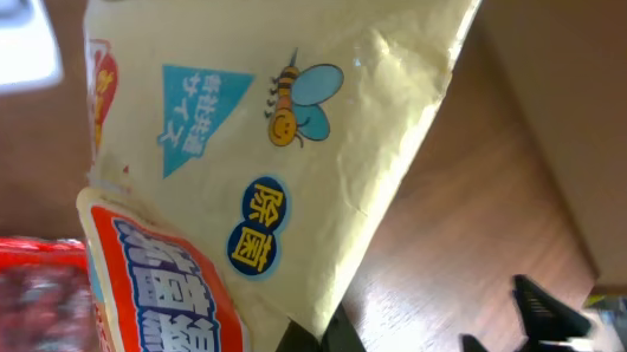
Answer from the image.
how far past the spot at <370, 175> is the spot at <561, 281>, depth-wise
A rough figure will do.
63 centimeters
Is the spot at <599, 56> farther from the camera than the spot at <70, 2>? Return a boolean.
true
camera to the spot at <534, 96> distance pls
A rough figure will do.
79 centimeters
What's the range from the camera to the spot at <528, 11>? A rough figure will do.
75 centimeters
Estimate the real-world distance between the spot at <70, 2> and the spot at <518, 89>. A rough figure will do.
80 centimeters
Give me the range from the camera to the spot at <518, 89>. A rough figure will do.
81 centimeters
